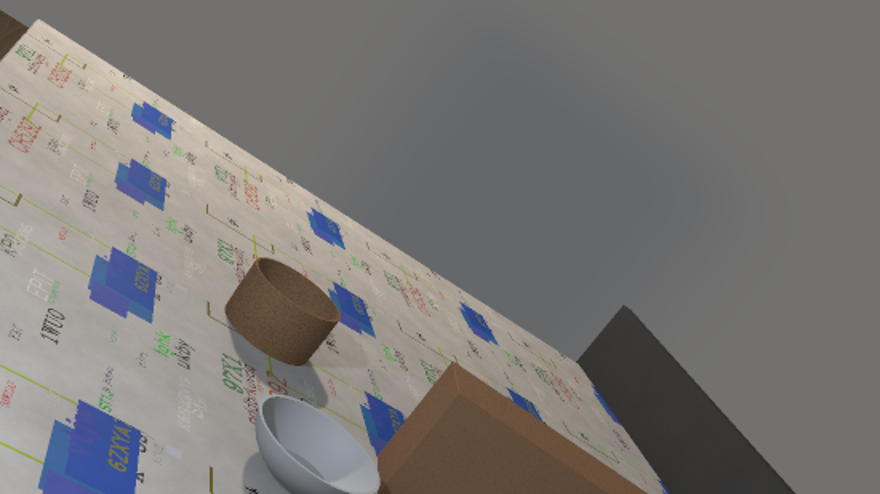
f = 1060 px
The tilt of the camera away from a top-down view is 80°.
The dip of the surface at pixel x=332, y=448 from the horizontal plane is 55°.
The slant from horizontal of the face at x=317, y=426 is 64°.
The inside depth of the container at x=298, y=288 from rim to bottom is 57 mm.
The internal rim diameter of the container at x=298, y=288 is 101 mm.
